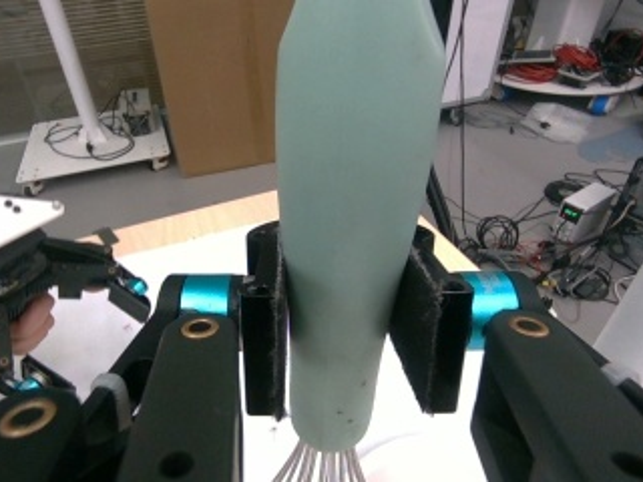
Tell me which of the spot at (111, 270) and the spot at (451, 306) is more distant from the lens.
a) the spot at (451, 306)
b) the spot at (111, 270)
b
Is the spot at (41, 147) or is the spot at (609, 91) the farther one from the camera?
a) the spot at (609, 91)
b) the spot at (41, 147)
a
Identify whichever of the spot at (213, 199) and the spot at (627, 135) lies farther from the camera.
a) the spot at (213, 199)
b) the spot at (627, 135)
b
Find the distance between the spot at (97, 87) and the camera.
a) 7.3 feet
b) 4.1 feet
a
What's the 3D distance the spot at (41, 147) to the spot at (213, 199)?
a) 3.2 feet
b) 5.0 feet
a
